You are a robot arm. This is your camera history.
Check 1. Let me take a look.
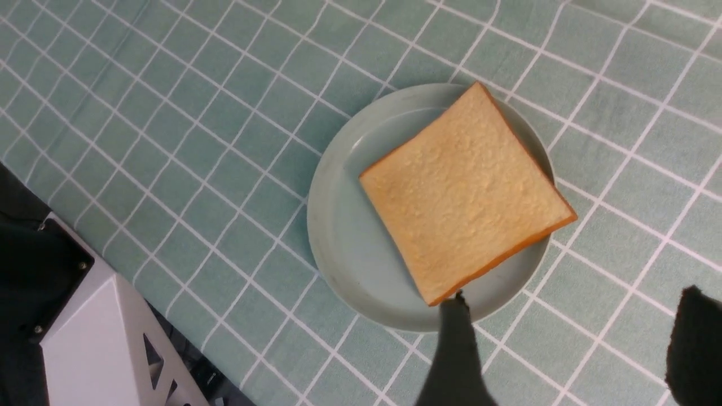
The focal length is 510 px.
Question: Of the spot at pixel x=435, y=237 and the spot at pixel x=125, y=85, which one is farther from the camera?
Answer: spot at pixel x=125, y=85

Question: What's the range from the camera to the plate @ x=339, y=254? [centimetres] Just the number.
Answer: 40.3

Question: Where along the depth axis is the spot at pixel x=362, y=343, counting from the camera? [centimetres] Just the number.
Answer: 38.6

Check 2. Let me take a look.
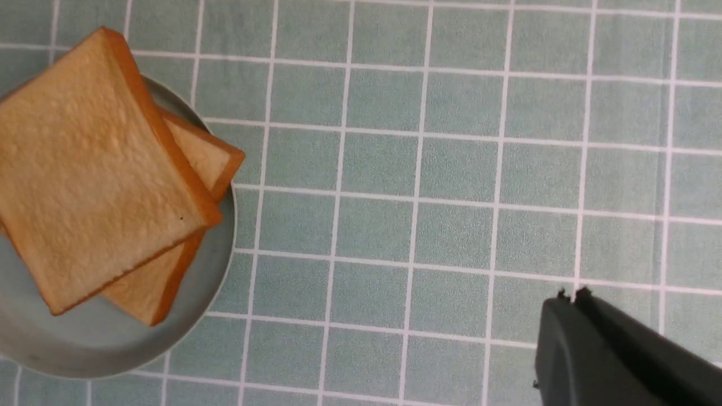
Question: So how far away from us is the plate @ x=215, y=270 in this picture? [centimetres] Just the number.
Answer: 30.9

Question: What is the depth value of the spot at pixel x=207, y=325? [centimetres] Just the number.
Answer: 31.5

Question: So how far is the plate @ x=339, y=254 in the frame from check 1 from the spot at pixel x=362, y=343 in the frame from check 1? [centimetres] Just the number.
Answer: 7.1

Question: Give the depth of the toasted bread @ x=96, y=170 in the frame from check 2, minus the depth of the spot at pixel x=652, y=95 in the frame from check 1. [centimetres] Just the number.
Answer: -8.8

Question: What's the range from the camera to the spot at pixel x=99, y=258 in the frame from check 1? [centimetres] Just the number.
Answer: 49.8

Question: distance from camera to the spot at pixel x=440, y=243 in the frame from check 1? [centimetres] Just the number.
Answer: 35.7

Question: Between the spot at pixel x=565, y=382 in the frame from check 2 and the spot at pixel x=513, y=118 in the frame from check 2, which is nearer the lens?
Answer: spot at pixel x=565, y=382 in the frame from check 2

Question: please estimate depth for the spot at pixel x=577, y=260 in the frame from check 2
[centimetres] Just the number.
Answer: 29.9

